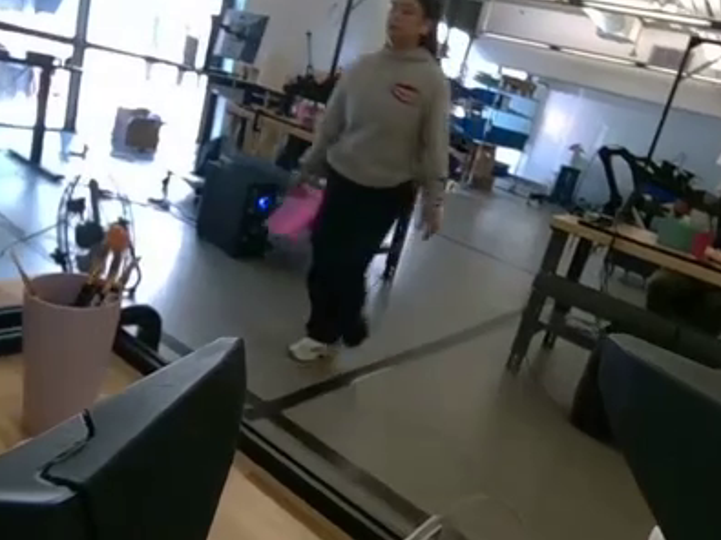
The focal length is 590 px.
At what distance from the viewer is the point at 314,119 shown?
353.2 cm

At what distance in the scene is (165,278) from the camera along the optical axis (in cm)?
305.4

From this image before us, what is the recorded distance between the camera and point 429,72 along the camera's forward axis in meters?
2.165

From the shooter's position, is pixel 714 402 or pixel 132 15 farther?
pixel 132 15

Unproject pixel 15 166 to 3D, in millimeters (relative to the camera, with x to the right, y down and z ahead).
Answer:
(-2357, -706, 4105)

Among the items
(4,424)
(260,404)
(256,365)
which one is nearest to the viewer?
(4,424)

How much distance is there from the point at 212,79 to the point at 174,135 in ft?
4.036

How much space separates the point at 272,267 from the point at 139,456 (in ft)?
11.652

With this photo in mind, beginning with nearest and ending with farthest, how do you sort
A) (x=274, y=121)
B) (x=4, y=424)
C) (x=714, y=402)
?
(x=714, y=402) → (x=4, y=424) → (x=274, y=121)

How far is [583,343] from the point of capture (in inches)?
114.16

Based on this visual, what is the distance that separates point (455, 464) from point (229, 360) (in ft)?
7.121

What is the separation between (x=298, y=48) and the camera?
4.941 m

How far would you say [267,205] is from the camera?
3.604 meters

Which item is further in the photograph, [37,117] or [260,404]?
[37,117]

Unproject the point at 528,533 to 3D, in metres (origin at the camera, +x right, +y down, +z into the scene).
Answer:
(0.531, 0.832, 1.851)

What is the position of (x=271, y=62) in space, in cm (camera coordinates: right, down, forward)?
(-70.1, -163.1, 467.3)

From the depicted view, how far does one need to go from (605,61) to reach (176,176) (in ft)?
11.921

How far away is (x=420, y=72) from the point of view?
7.089ft

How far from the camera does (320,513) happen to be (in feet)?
1.675

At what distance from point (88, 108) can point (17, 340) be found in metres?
4.538

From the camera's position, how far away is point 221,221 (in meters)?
3.581

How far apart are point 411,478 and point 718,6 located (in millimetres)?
4836
